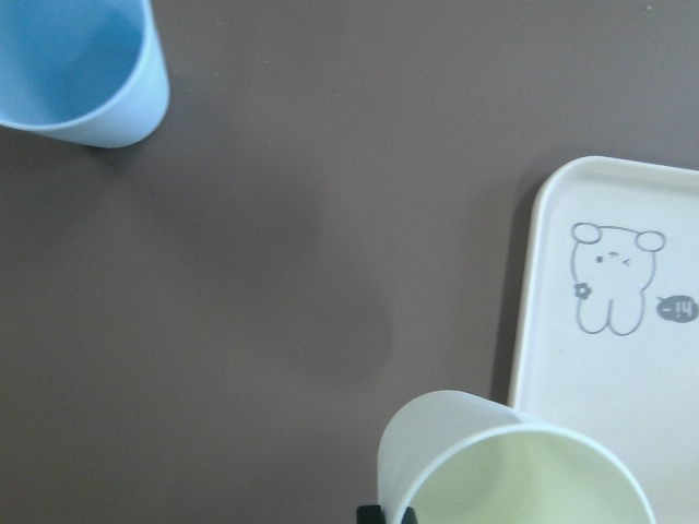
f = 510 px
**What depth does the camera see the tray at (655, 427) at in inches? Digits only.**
11.8

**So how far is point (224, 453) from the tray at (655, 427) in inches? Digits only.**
9.8

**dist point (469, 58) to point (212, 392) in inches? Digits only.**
9.0

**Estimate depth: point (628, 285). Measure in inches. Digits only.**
11.7

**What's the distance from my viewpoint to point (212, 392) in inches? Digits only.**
10.4

